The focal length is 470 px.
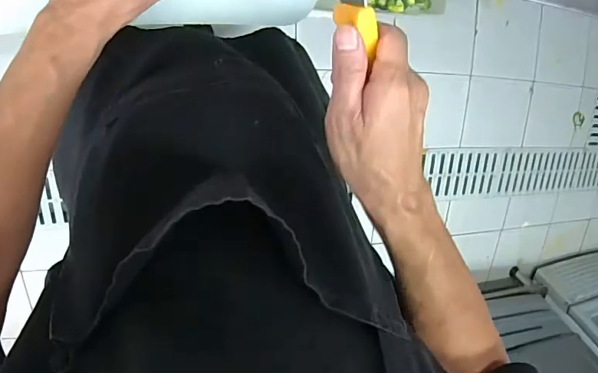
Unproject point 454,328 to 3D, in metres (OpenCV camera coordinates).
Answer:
(0.128, 0.110, 0.352)

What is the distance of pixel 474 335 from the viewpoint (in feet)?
1.166

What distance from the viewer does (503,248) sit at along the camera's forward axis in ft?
6.215

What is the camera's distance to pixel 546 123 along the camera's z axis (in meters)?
1.687

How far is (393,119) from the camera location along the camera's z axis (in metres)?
0.304

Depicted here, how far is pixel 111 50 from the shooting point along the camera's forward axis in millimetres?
730

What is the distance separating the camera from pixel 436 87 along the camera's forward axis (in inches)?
58.87

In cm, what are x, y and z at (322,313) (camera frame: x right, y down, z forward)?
(1.4, 7.1, 26.1)

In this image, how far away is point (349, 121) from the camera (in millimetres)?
305

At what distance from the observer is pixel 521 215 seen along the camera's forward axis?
184.6 cm

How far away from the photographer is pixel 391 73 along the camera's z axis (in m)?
0.297

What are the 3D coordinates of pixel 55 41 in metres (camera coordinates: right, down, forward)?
(-0.161, -0.102, 0.279)
